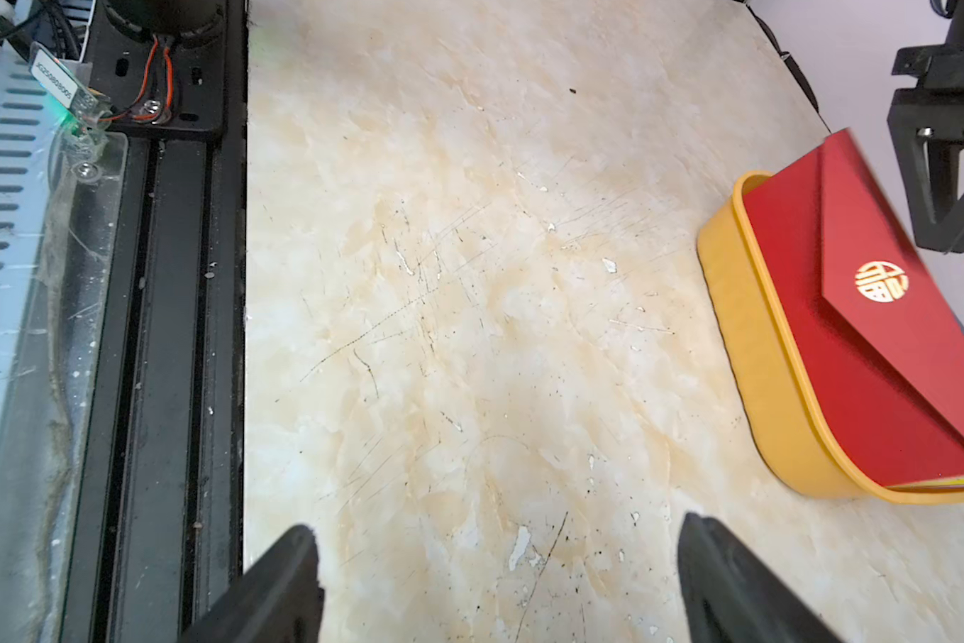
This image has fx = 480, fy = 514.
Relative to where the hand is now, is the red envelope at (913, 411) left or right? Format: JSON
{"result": "right"}
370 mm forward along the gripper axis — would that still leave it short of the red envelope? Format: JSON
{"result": false}
